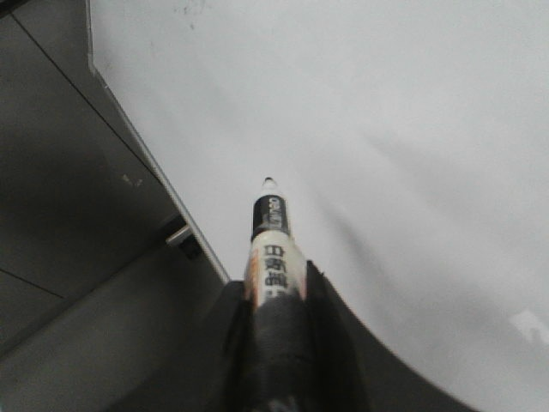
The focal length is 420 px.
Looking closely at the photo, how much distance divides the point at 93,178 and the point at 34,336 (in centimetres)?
61.7

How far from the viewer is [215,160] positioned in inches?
17.39

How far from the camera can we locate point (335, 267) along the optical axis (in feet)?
1.046

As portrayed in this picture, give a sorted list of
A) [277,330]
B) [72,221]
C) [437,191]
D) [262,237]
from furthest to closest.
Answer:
1. [72,221]
2. [437,191]
3. [262,237]
4. [277,330]

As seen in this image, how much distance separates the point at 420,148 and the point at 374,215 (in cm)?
5.7

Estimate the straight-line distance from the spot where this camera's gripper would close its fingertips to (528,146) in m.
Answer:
0.142

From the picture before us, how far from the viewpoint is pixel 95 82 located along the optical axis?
0.860m

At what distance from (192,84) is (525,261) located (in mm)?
342

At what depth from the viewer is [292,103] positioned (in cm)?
31.4

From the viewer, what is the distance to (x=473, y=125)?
207mm

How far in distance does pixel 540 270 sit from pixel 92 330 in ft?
4.368

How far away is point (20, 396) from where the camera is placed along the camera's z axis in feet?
4.008

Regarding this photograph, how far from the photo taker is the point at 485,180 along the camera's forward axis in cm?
20.8

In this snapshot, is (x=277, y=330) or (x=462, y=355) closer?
(x=277, y=330)

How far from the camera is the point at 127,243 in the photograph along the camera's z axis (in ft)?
4.112

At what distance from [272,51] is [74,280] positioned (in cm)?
112.6

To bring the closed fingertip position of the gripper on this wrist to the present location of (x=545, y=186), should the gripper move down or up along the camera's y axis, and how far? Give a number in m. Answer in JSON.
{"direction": "up", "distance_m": 0.036}

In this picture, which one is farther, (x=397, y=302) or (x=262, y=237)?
(x=397, y=302)

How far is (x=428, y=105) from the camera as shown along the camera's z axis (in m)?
0.224

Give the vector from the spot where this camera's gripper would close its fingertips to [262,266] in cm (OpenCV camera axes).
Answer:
(-0.6, -1.2, 0.4)

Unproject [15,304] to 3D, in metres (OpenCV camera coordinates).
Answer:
(-0.677, 0.285, 1.123)

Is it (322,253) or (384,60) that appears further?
(322,253)

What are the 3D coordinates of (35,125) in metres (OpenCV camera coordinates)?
(-0.464, -0.138, 0.837)

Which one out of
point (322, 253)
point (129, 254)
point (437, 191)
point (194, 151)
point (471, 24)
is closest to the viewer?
point (471, 24)

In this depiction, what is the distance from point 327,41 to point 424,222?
0.128 metres

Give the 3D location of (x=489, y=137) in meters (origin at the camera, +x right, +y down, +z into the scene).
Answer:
(0.103, -0.028, 0.201)

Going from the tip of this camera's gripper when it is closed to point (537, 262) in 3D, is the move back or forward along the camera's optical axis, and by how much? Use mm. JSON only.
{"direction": "forward", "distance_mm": 80}
